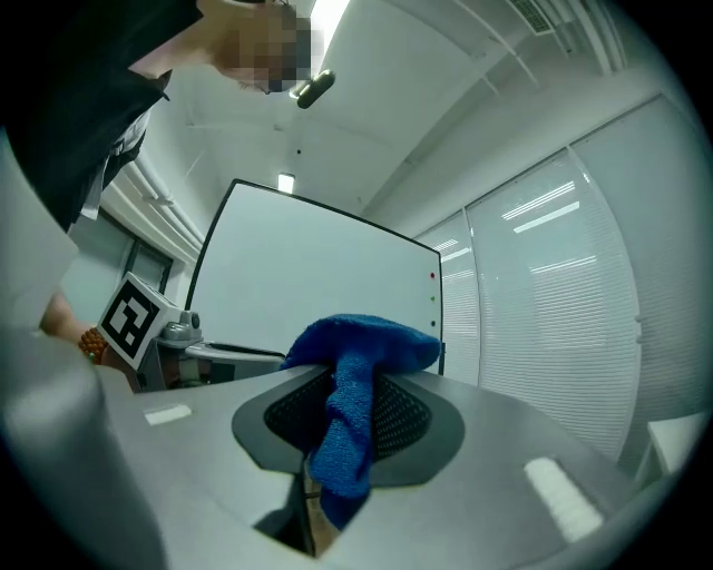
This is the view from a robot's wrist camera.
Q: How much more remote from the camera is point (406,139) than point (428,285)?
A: 63.8 cm
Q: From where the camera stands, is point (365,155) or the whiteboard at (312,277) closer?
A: The whiteboard at (312,277)
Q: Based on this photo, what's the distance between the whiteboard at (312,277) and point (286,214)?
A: 28.8 cm
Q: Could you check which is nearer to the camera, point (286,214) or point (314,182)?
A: Point (286,214)
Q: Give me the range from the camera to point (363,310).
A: 71.9 cm
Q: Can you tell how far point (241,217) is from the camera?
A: 55.7 cm
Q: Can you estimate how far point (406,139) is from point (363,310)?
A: 205.2 cm
